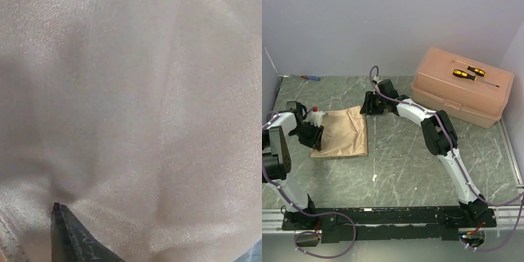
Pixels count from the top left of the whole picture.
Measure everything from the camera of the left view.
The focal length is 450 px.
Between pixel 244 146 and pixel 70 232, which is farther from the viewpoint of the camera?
pixel 244 146

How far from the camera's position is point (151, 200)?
16.6 cm

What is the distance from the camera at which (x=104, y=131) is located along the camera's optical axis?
0.144 meters

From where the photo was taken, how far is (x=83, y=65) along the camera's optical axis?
5.17 inches

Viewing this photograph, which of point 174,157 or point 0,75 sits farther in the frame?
point 174,157

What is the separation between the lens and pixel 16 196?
0.465 ft

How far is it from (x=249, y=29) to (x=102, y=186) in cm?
6.7

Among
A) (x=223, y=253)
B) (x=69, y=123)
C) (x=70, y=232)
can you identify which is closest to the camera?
(x=70, y=232)

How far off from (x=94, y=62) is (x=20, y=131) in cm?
3.0

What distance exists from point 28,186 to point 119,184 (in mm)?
32

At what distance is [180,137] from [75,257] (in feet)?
0.245

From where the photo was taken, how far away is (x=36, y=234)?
151mm

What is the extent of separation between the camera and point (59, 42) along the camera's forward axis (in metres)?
0.125

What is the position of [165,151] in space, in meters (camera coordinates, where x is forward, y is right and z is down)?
(0.159, 0.011, 0.007)

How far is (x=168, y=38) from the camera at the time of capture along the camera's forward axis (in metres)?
0.140

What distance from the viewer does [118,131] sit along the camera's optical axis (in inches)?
5.77

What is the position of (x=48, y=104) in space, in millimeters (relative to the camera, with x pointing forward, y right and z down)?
(133, -25, -8)
